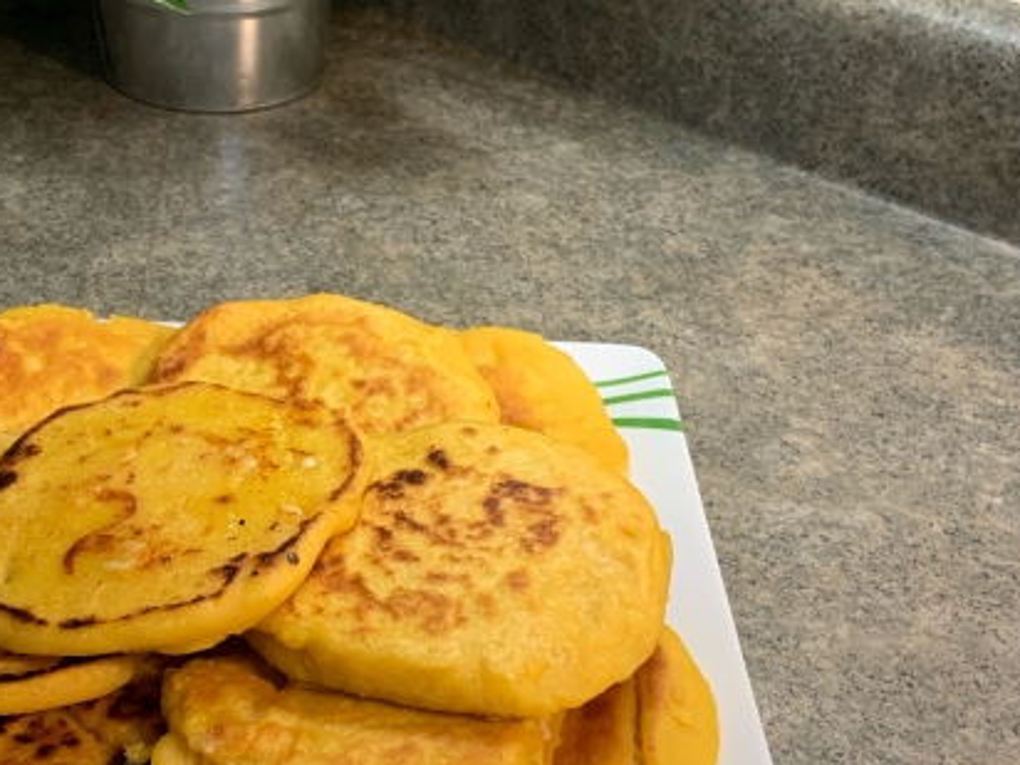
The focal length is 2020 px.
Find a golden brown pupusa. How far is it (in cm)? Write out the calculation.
Location: (481, 578)
Edge pixels: (248, 637), (669, 543)
Apparent size = sqrt((669 - 248)**2 + (637 - 543)**2) = 431 px
Actual size ~ 9.6 cm
Distance from the camera = focal length * actual size / apparent size = 2020 * 9.6 / 431 = 45.0 cm
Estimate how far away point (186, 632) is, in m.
0.430
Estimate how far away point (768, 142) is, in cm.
74.6
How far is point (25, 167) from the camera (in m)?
0.750
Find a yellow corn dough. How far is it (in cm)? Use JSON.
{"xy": [154, 521], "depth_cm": 45.5}
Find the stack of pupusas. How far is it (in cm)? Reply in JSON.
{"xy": [246, 622], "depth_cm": 43.3}
